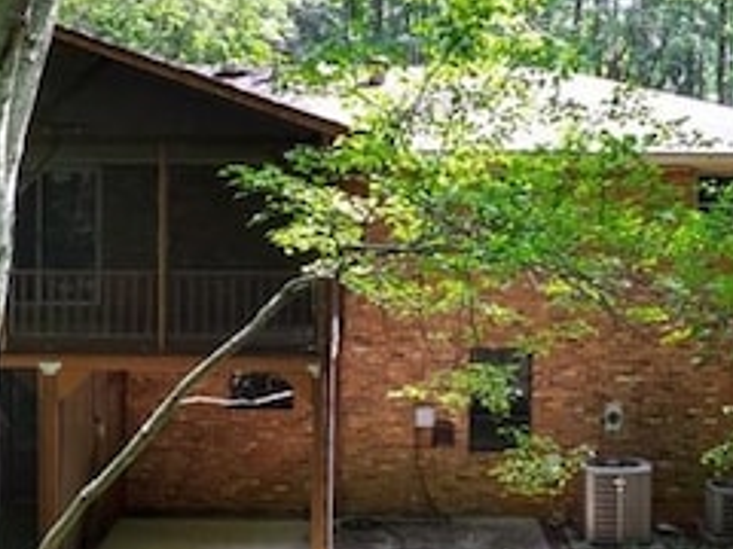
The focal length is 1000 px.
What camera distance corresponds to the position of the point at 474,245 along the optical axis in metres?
6.73

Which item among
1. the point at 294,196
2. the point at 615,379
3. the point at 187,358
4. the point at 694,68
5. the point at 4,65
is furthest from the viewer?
the point at 694,68

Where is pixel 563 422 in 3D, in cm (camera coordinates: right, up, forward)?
(231, -170, 1153)

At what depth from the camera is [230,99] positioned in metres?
8.97

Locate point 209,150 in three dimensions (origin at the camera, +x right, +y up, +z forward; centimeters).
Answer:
(-146, 118, 943)

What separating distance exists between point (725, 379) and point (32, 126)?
7.98 metres

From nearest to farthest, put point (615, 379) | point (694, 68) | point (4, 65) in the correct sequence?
point (4, 65) < point (615, 379) < point (694, 68)

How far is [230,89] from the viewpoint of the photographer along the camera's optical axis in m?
8.91

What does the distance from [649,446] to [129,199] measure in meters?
6.55

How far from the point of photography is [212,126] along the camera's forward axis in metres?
9.66

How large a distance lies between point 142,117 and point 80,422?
11.6 feet

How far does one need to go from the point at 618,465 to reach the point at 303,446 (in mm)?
3634

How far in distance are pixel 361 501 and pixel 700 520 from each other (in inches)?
154

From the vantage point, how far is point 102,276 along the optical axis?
9804mm

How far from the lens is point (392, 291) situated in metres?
7.64

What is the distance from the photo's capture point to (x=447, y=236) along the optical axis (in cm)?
710

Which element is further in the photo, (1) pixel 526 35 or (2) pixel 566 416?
(2) pixel 566 416

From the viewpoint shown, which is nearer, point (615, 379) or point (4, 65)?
point (4, 65)

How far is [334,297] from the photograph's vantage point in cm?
1008

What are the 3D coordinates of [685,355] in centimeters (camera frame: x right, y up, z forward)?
(370, -92, 1135)

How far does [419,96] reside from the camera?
730cm

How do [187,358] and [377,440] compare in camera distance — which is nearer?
[187,358]

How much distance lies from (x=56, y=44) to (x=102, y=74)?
1.96ft
